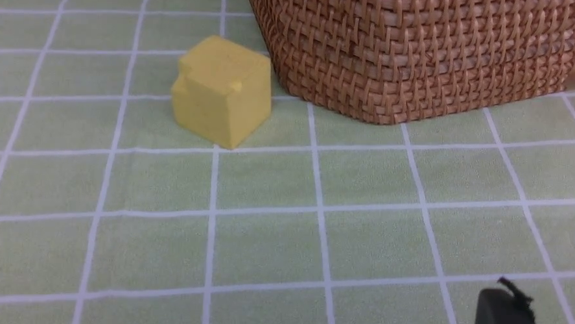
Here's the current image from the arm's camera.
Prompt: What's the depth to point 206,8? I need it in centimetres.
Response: 37.8

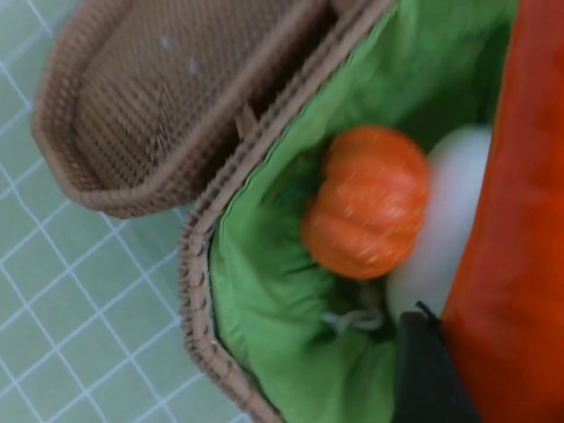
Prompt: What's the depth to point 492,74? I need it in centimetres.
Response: 28.3

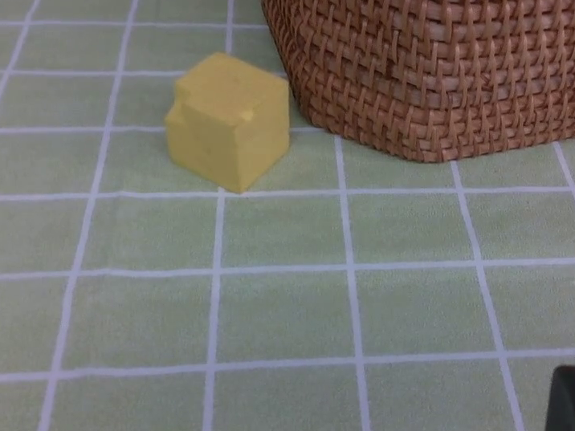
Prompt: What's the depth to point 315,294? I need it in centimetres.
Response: 25.7

